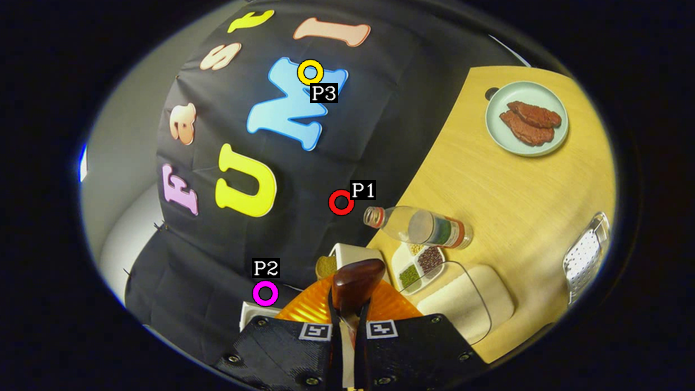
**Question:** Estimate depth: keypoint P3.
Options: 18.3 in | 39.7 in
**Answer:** 18.3 in

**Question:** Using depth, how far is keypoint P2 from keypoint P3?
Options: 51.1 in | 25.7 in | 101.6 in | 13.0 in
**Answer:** 51.1 in

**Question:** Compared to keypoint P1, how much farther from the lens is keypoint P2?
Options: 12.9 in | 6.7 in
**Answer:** 6.7 in

